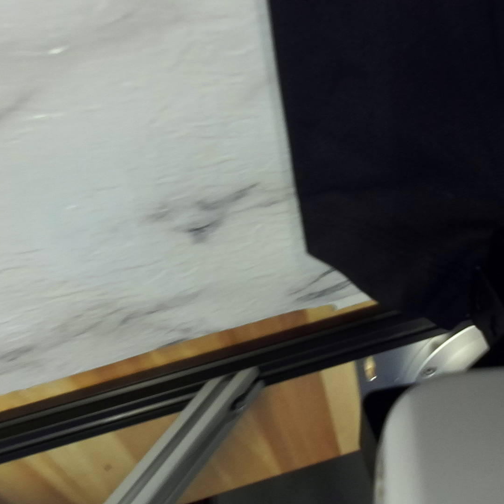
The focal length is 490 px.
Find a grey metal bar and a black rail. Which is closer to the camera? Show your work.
Grey metal bar: pixel (192, 439), depth ≈ 24.5 cm
Black rail: pixel (305, 349), depth ≈ 27.8 cm
Compare the depths: 24.5 < 27.8
Closer: grey metal bar
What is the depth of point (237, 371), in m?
0.27
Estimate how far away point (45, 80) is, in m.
0.17
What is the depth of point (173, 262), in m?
0.23
